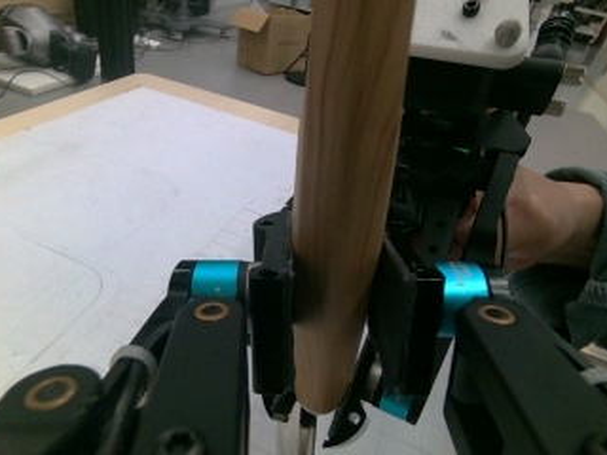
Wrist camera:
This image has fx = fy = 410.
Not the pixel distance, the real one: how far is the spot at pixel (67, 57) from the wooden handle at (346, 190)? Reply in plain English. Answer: My estimate is 250.2 centimeters.
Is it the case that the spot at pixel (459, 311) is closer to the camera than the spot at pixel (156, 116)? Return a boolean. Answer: true
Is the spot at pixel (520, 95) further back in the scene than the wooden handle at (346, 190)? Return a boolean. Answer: true
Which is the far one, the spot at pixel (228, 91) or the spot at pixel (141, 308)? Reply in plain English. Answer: Farther: the spot at pixel (228, 91)
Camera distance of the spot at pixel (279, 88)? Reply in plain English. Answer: It's about 266.8 centimeters away.
